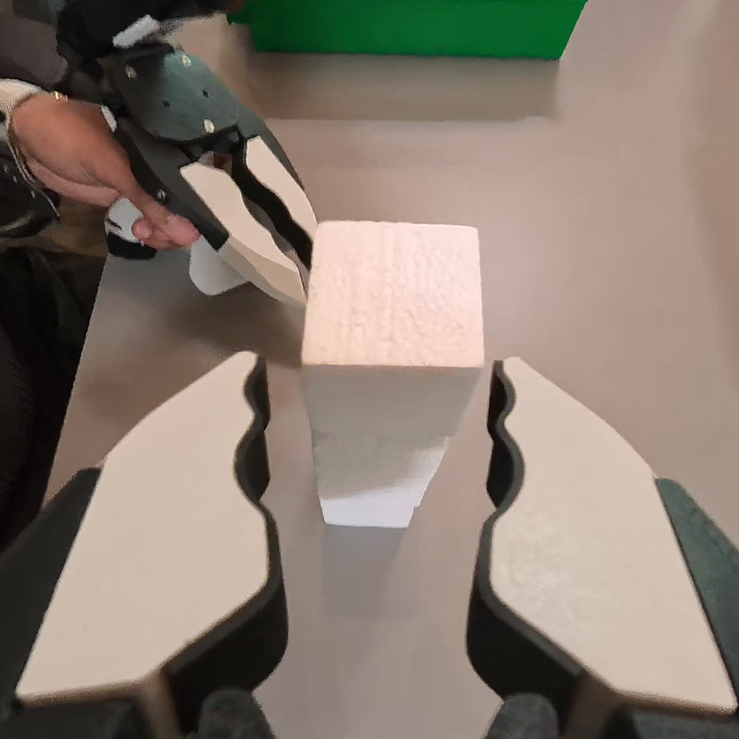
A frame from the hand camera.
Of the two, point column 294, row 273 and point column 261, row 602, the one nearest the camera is point column 261, row 602.
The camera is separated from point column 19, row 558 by 8 centimetres.
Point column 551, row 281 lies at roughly 41 centimetres from the camera.
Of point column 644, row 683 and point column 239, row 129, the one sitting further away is point column 239, row 129.
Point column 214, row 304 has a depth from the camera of 39 centimetres.
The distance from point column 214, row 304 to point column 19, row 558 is 33 centimetres.
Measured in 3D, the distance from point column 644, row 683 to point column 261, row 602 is 4 centimetres.
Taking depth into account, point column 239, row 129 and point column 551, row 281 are 23 centimetres apart.
